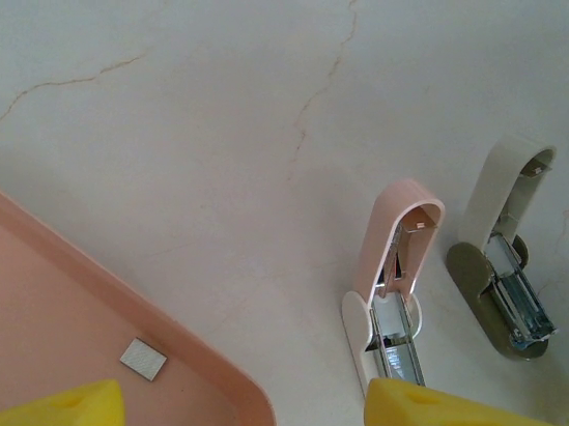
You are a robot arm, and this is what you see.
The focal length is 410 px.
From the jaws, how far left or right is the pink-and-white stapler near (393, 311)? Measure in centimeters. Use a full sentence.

For the fingers to line up with the pink-and-white stapler near (393, 311), the hand should shift 6.8 cm right.

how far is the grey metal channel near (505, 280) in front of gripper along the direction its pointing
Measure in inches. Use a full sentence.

Moving straight along its axis, the tool tip reaches the level of the grey metal channel near (505, 280) after 4.0 in.

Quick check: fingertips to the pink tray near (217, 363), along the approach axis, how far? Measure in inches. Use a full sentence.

Ignoring sideways offset, the pink tray near (217, 363) is ahead of the fingertips along the gripper's axis by 1.9 in.

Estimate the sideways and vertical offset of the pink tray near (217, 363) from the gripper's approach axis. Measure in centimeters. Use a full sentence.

The sideways and vertical offset from the gripper's axis to the pink tray near (217, 363) is 1.0 cm left and 3.2 cm down.

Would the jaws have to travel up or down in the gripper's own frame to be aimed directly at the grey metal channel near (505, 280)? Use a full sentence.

For pointing at the grey metal channel near (505, 280), the required vertical shift in the gripper's own frame is down.

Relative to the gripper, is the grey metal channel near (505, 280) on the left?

no

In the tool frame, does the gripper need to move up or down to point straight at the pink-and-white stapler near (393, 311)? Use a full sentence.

To aim directly at the pink-and-white stapler near (393, 311), the end effector must shift, in its own frame, down.

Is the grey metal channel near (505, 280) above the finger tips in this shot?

Yes.

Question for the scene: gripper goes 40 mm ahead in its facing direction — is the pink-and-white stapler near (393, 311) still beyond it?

yes

